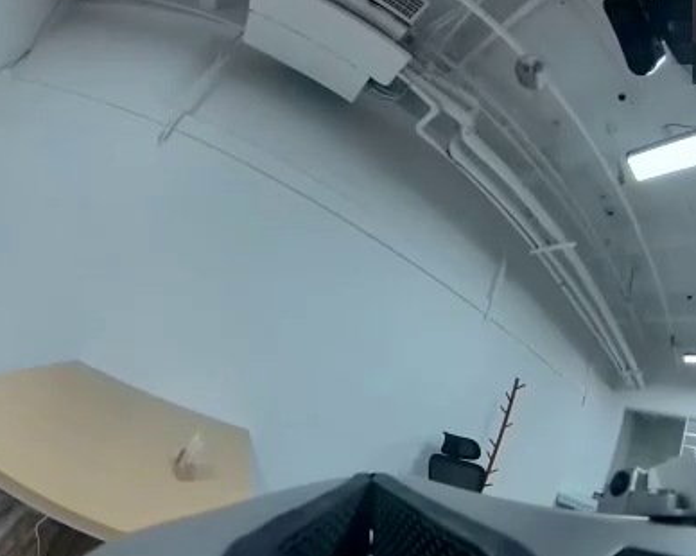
Prompt: Kindly provide the distance between the card holder located at 189,456 and the spot at 418,400. Use meters. A rough figure will do. Digits only.
Response: 1.5

Prompt: Given the spot at 540,164 and the card holder located at 189,456, return the one farther from the camera.
Response: spot at 540,164

Prompt: How far are the spot at 261,390 and the spot at 519,160 from each other in meters? A rough figure will do. Digits only.
Response: 2.8

